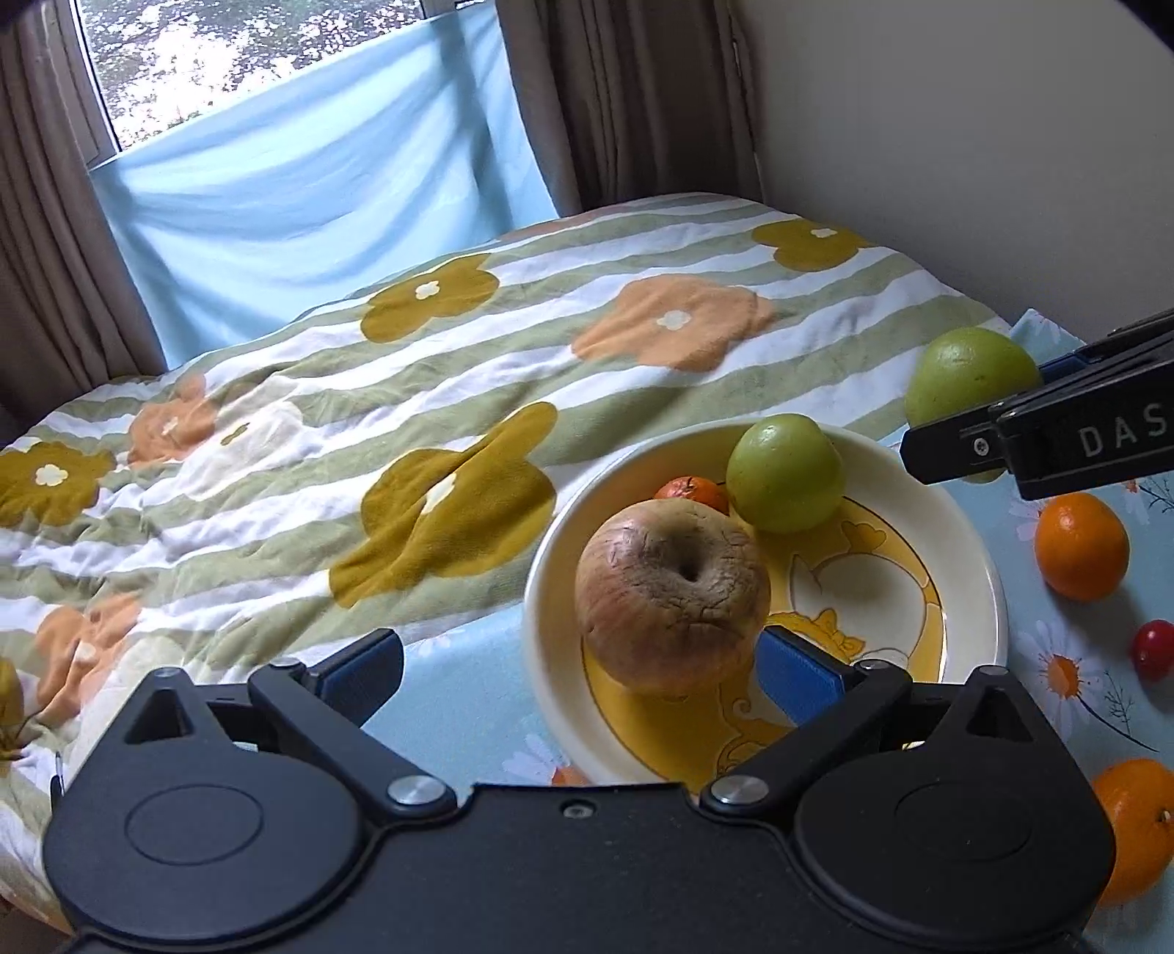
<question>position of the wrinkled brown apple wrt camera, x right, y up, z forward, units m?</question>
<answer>0.030, -0.024, 0.175</answer>
